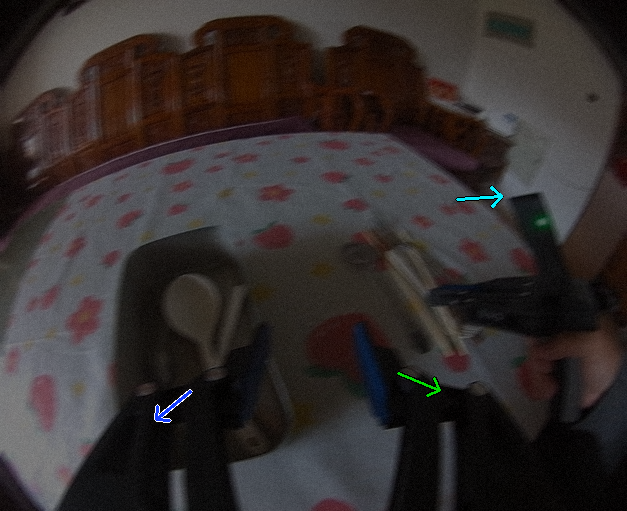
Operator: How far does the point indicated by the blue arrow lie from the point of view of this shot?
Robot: 53 millimeters.
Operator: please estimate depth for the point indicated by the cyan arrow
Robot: 1364 millimeters.
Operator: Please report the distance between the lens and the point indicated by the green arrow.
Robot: 70 millimeters.
